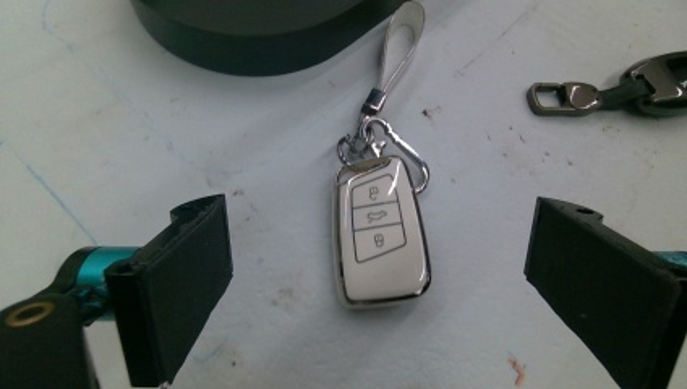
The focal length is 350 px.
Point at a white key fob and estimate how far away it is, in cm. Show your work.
Pixel: (379, 245)
Opposite edges: (364, 161), (388, 303)
Size in the image = sqrt((388 - 364)^2 + (303 - 161)^2) = 144 px
Physical size: about 6.6 cm
Distance from the camera = focal length * physical size / size in the image = 350 * 6.6 / 144 = 16.0 cm
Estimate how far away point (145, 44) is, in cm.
20.3
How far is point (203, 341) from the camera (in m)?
0.148
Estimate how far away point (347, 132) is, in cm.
19.5
